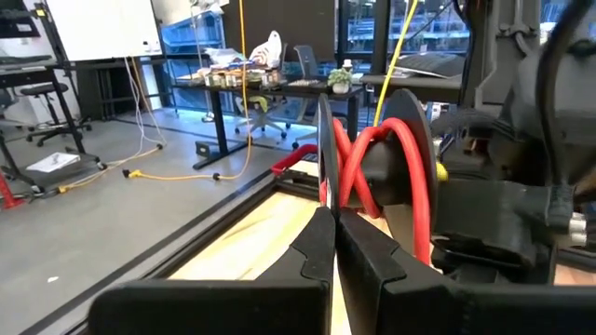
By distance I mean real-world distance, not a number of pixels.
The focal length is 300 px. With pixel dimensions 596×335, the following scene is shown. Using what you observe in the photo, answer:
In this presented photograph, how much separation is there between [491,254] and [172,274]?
1.498 ft

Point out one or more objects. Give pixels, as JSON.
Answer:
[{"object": "red cord", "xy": [349, 175]}]

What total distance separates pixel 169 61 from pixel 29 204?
3.05 m

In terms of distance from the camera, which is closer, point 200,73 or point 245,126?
point 200,73

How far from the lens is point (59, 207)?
2.37 meters

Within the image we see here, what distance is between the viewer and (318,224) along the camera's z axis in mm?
87

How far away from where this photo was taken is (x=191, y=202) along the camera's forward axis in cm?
236.0

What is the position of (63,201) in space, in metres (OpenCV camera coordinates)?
(-1.954, 0.255, 2.461)

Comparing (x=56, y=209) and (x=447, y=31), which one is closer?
(x=56, y=209)

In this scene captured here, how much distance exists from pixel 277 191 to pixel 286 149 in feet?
8.58

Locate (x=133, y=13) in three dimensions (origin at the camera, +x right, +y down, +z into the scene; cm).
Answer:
(-233.9, -219.9, 417.8)

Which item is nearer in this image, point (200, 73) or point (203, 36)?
point (200, 73)

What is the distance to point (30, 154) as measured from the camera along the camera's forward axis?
10.918 ft

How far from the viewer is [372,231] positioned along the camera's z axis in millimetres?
82

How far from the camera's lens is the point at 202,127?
4222 millimetres

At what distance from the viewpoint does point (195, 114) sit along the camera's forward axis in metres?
4.82

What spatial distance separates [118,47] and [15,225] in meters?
2.89

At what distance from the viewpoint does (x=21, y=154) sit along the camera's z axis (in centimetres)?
330.3
